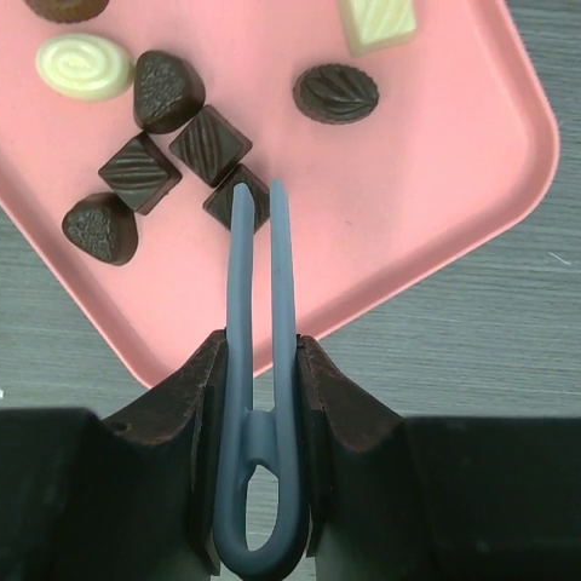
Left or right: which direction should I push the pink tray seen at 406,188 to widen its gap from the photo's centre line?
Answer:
right
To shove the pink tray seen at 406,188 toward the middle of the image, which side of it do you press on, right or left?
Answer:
right
